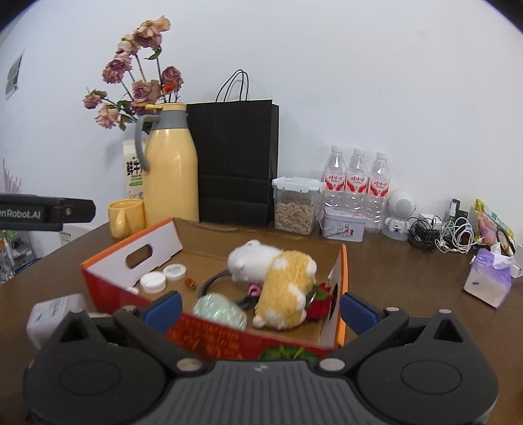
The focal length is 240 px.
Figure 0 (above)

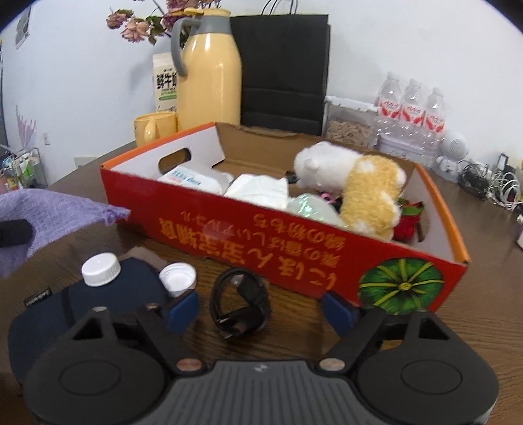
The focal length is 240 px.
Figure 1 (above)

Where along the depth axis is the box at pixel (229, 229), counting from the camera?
17.3 cm
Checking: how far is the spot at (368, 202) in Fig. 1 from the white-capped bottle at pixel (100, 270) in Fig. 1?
21.8 cm
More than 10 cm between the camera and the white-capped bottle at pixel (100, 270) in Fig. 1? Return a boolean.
true
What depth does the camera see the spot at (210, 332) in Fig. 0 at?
21.1 cm
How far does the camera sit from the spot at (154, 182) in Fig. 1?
17.8 cm
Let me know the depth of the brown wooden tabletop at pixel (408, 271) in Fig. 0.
44.7 cm
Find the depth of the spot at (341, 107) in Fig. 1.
45.0 cm
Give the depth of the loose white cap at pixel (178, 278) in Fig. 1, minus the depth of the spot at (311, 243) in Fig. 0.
-21.6 cm
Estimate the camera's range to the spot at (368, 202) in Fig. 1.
19.9 cm
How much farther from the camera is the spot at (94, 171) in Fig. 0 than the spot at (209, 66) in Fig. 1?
47.5 cm
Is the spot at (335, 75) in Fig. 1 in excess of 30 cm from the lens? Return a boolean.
true
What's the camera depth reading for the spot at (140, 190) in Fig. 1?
19.0 cm
